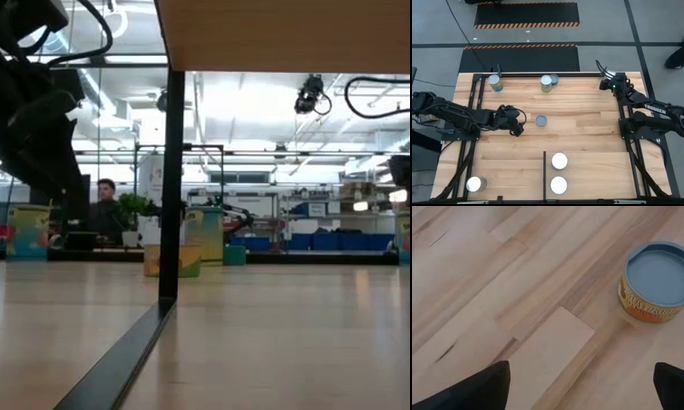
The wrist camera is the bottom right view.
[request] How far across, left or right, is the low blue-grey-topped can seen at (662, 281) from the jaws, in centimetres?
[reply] I need to move sideways to line up with the low blue-grey-topped can seen at (662, 281), and the move is 7.1 cm to the right.
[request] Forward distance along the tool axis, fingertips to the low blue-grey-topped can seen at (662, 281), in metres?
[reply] For the fingertips to be even with the low blue-grey-topped can seen at (662, 281), the arm must advance 0.100 m.
